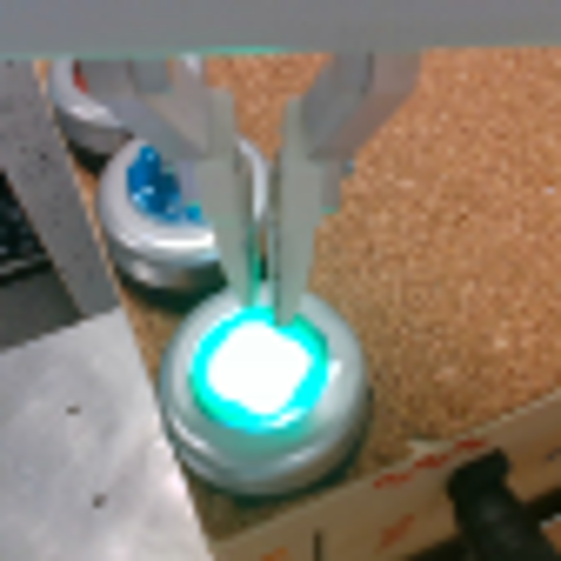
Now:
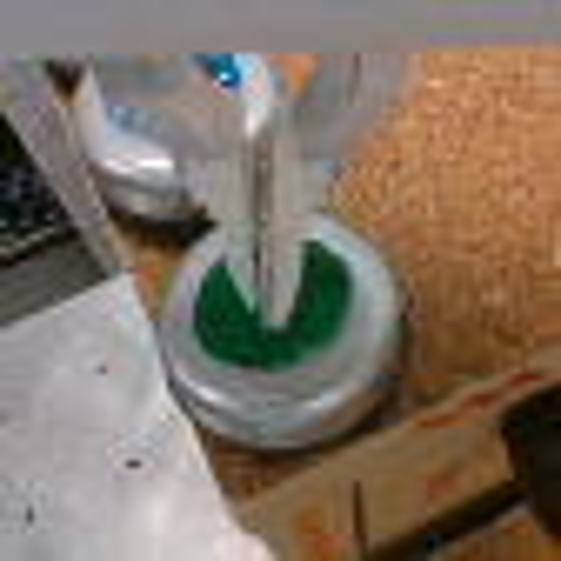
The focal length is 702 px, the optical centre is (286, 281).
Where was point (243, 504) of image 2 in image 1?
[221, 543]
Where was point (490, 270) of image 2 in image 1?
[443, 350]
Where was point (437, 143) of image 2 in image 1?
[405, 236]
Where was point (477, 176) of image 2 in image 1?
[437, 268]
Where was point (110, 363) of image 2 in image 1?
[81, 403]
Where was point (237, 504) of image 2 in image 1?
[215, 543]
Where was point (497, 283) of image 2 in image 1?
[448, 363]
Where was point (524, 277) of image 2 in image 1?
[471, 358]
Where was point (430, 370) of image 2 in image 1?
[388, 434]
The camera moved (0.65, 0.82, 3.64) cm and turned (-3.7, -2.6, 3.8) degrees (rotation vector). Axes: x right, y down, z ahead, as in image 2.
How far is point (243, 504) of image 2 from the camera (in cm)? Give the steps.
In image 1: (221, 543)
Lens distortion: small
With the camera's turn undone = (221, 543) rotated by (3.7, 2.6, -3.8) degrees = (270, 494)
Shift in x = 270 − 243 = 27 px
Pixels from centre = 270 − 286 = -16 px
Depth = (focal length × move right − pixels from centre × move ahead) ÷ shift = (702 × 0.65 − (-16) × 3.64) ÷ 27 = (456.3 − (-58.24)) ÷ 27 = 514.54 ÷ 27 = 19.1 cm
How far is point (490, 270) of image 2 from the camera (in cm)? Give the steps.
In image 1: (443, 350)
Lens distortion: small
With the camera's turn undone = (443, 350) rotated by (3.7, 2.6, -3.8) degrees = (479, 293)
Shift in y = 293 − 270 = 23 px
Pixels from centre = 293 − 281 = 12 px
Depth = (focal length × move down − pixels from centre × move ahead) ÷ shift = (702 × 0.82 − 12 × 3.64) ÷ 23 = (575.64 − 43.68) ÷ 23 = 531.96 ÷ 23 = 23.1 cm
